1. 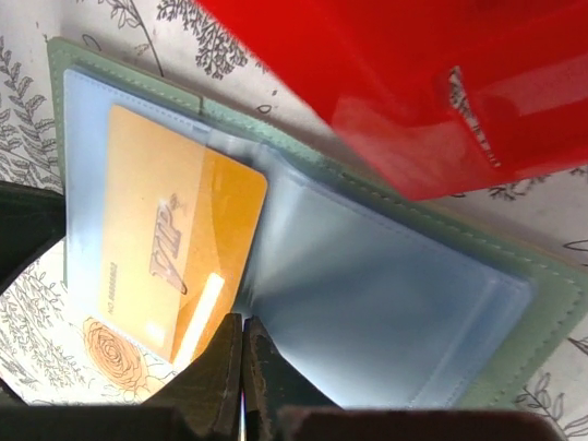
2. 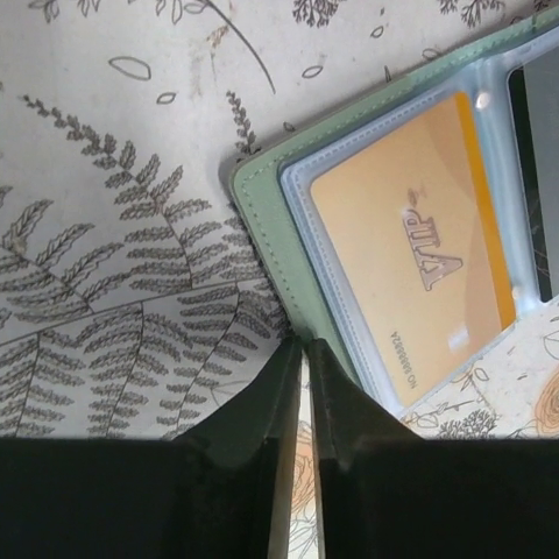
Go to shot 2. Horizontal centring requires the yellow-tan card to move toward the left.
